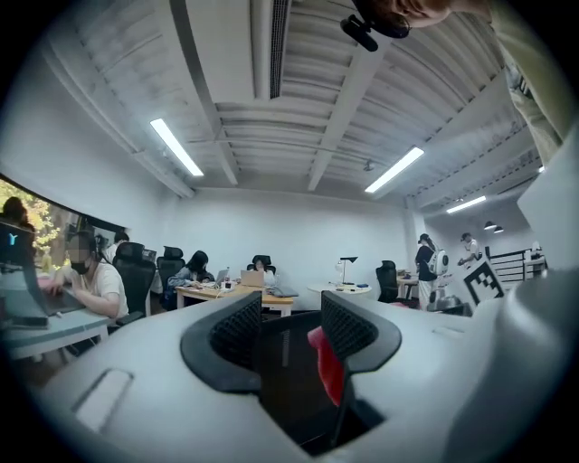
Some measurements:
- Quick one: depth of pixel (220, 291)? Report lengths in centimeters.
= 119.7
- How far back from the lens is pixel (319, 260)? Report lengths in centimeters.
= 268.5
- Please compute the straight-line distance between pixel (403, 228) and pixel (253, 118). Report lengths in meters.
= 4.135
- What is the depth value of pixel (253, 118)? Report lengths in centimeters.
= 153.3
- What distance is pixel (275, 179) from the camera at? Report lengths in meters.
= 2.879
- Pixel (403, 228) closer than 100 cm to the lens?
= nope
